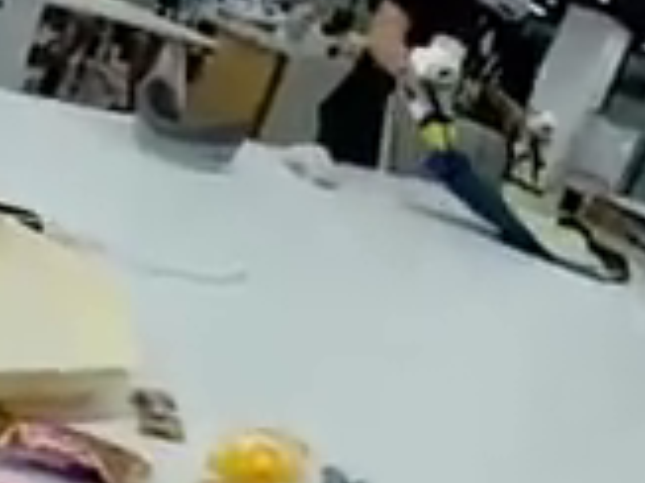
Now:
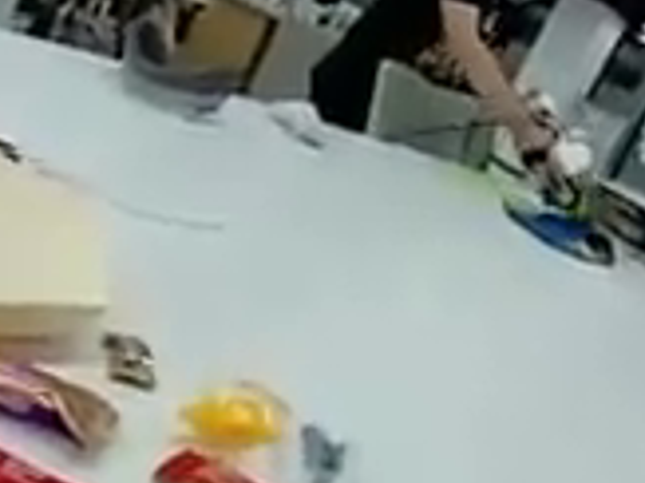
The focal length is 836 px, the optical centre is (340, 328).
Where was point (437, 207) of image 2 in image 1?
[451, 239]
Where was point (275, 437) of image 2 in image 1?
[296, 479]
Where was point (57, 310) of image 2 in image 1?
[88, 373]
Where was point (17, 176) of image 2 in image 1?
[43, 246]
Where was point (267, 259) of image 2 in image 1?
[284, 306]
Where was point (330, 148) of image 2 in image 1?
[344, 188]
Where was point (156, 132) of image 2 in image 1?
[172, 187]
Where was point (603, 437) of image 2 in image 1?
[616, 456]
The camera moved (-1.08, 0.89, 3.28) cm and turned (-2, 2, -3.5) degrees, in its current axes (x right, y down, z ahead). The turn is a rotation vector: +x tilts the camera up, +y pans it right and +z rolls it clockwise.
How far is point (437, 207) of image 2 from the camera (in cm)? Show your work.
Same point in image 1: (451, 239)
Lens distortion: small
With the camera's turn undone = (451, 239) rotated by (2, -2, 3.5) degrees = (428, 216)
Shift in x = 428 - 437 = -9 px, too small to triangulate
Depth: about 124.3 cm
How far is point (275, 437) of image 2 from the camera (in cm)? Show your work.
Same point in image 1: (296, 479)
Lens distortion: small
With the camera's turn undone = (296, 479) rotated by (2, -2, 3.5) degrees = (259, 446)
Shift in x = 259 - 275 = -16 px
Pixels from centre = 259 - 340 = -81 px
Depth = (focal length * move right - pixels from centre * move ahead) / shift = (836 * (-1.08) - (-81) * 3.28) / (-16) = (-902.88 - (-265.68)) / (-16) = -637.2 / (-16) = 39.8 cm
